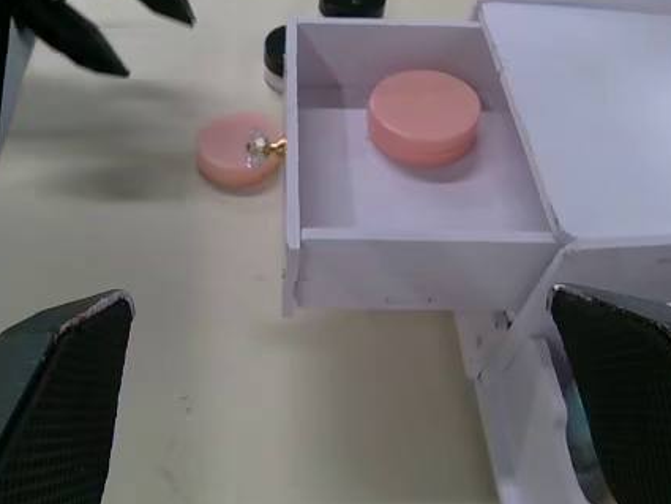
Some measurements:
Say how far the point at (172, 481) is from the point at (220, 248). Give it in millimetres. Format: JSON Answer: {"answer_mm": 132}
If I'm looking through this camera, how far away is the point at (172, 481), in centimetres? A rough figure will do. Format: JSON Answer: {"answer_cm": 28}
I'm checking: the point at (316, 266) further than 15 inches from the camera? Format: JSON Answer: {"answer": false}
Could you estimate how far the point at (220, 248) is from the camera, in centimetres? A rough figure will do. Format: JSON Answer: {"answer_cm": 35}
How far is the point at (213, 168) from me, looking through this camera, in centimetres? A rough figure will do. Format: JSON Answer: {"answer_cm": 38}
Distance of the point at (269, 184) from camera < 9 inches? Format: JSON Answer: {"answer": false}
